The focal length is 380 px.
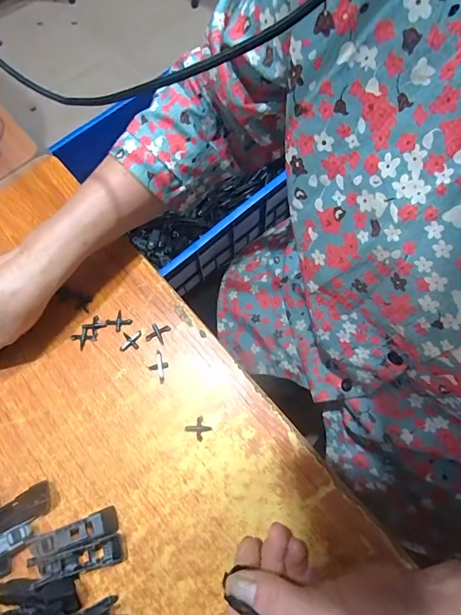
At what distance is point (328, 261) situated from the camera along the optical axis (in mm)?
279

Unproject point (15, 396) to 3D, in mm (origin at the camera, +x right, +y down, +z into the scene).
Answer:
(-194, 81, 345)

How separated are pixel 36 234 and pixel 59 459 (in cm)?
19.0

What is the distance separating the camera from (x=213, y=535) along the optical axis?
0.298m

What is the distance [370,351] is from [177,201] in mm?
219

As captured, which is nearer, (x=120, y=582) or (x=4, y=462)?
(x=120, y=582)

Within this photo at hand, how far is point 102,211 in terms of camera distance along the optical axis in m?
0.318

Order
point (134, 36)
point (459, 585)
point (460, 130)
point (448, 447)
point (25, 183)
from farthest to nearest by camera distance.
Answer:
point (134, 36) → point (25, 183) → point (448, 447) → point (459, 585) → point (460, 130)

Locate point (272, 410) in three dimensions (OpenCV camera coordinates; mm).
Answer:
(36, 89, 329)

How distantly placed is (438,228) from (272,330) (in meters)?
0.260

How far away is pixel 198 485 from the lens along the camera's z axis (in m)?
0.312

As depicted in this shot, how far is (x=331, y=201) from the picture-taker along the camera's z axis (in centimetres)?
25.8

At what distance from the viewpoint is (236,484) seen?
312mm

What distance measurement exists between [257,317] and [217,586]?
26.8 centimetres

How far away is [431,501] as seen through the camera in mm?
376

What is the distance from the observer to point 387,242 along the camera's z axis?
232mm

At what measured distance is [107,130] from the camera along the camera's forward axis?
0.917 meters

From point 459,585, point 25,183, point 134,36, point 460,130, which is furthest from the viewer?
point 134,36

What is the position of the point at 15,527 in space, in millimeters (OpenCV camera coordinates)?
(-168, 172, 299)

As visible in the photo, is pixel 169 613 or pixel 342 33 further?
pixel 169 613

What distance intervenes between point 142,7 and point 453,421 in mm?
1837

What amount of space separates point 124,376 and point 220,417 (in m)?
0.095

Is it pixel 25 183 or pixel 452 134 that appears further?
pixel 25 183
